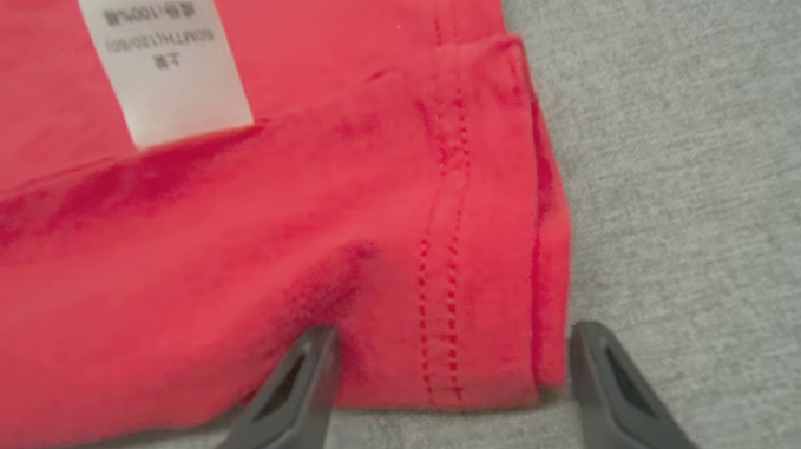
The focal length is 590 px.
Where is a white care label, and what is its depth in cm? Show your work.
Position in the image: (145, 10)
Endpoints: (106, 72), (224, 33)
Apparent size = sqrt((224 - 106)^2 + (72 - 33)^2) = 124 px
True size ≈ 2.4 cm
Distance from the camera = focal length * true size / apparent size = 590 * 2.4 / 124 = 11.4 cm
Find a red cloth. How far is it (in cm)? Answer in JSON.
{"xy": [20, 286], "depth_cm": 13.8}
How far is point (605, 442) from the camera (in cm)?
8.4
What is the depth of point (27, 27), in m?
0.226
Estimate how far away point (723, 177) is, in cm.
11.4
